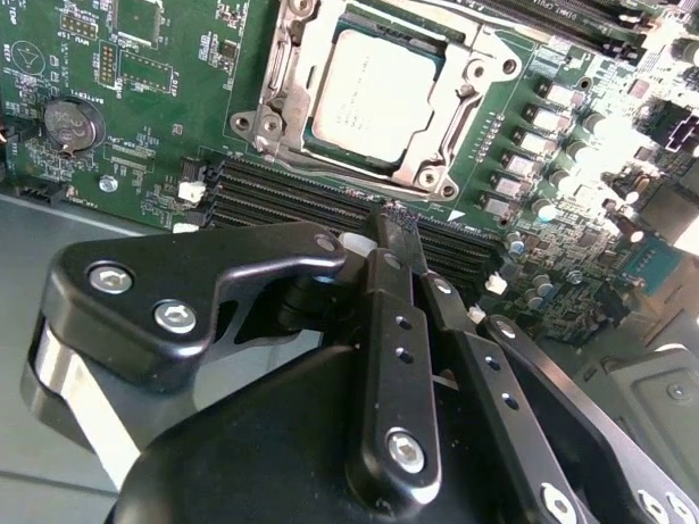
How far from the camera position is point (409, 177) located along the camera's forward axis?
192mm

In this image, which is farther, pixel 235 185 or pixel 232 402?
pixel 235 185

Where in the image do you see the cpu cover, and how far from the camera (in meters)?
[441, 176], 0.193 meters

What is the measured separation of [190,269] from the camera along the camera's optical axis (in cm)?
8.4

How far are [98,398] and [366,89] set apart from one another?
0.142 m

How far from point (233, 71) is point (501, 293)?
152 millimetres

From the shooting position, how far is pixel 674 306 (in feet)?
0.671

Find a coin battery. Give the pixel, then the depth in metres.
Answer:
(69, 123), 0.182 metres

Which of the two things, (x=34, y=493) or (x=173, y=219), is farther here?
(x=173, y=219)

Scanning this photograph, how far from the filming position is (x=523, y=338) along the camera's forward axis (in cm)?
11.6

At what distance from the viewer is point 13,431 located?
0.124m

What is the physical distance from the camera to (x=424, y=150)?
185 millimetres

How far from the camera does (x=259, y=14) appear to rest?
0.165 meters

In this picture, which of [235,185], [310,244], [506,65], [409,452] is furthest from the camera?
[235,185]

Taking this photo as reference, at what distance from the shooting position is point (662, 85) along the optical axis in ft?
0.578

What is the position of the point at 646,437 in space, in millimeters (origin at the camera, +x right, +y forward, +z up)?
(116, 173, -68)

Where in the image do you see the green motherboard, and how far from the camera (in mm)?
(161, 92), 181 mm

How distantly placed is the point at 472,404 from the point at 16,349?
144 millimetres

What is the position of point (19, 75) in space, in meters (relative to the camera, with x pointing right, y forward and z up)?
(-0.132, 0.179, 0.075)

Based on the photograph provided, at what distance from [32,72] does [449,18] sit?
164 millimetres
